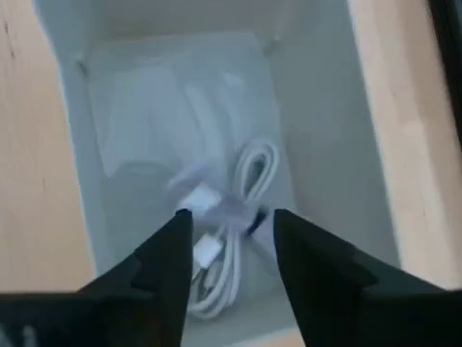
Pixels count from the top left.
(1) Move the jaws to point at the bin at 195,76: how far each way? Give it in millimeters.
Solution: left 18 / up 43
(2) How far must the jaws travel forward to reach the level of the bin at 195,76? Give it in millimeters. Number only.
Solution: 119
